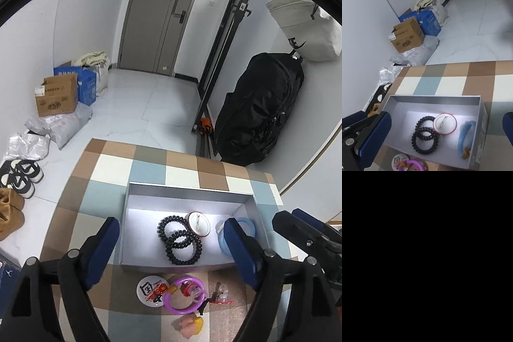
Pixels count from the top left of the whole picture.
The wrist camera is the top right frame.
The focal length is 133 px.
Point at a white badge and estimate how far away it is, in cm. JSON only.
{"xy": [399, 161], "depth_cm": 19.9}
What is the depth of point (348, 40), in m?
0.813
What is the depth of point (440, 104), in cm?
22.1
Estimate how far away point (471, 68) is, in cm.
30.5
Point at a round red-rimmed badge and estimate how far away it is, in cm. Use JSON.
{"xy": [445, 124], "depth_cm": 22.4}
